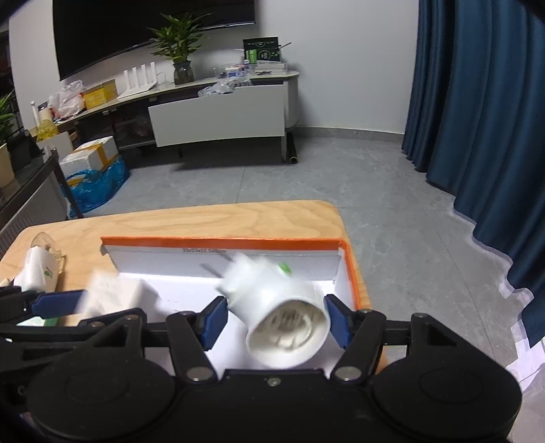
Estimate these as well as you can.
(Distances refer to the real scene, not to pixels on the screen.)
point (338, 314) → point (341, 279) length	91 mm
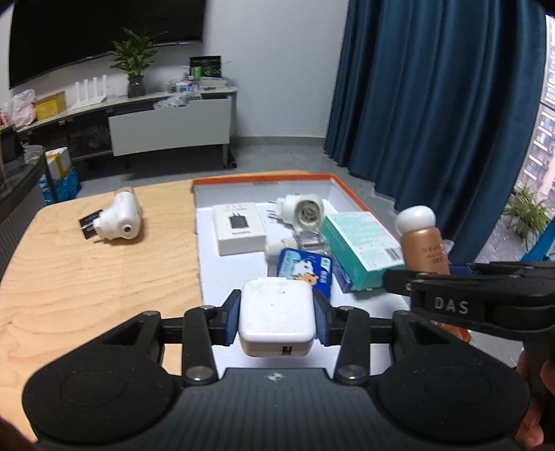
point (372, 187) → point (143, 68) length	1486 mm
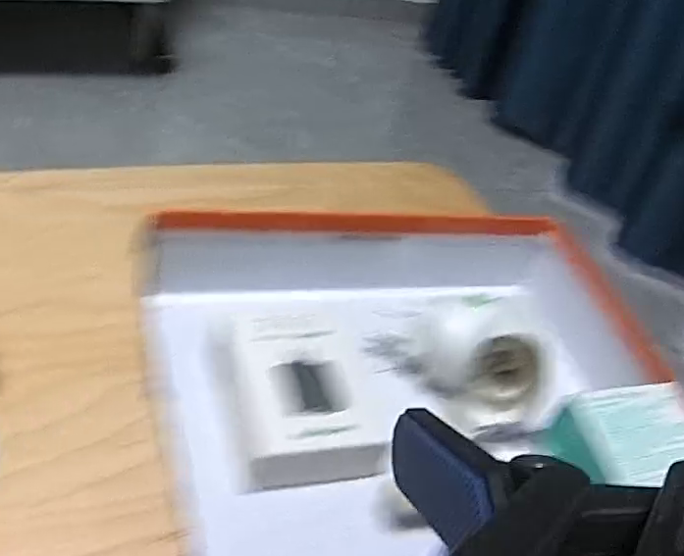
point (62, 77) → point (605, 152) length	1046 mm
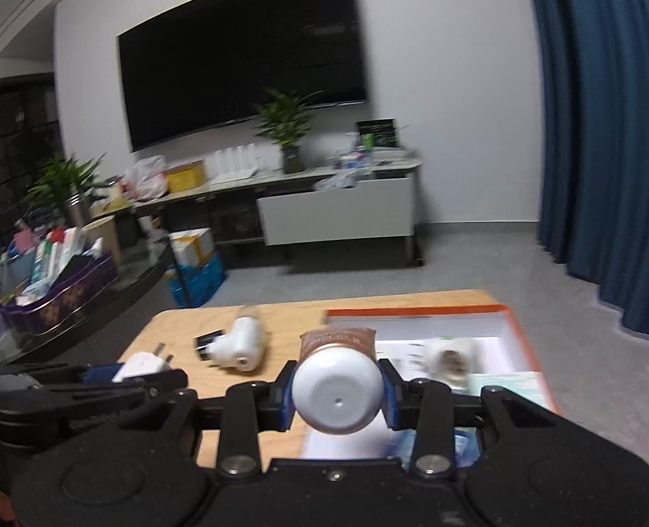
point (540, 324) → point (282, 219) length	1074 mm
